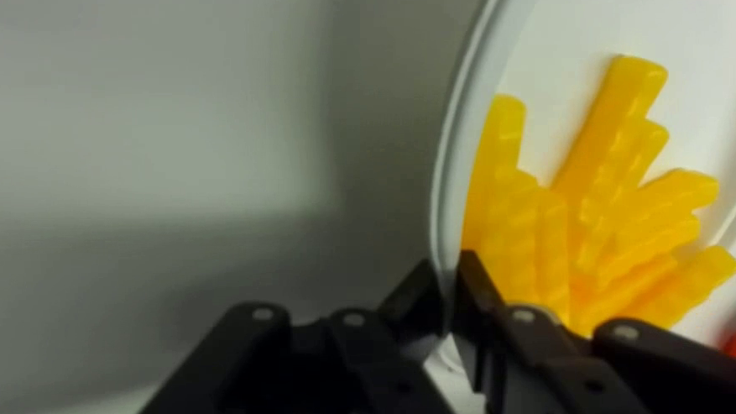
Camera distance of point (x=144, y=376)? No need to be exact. ~14 centimeters.
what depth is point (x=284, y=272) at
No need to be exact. ~16 centimeters.
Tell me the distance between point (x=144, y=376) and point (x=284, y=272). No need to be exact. ~4 centimeters.
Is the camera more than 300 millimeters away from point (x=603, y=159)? Nope.
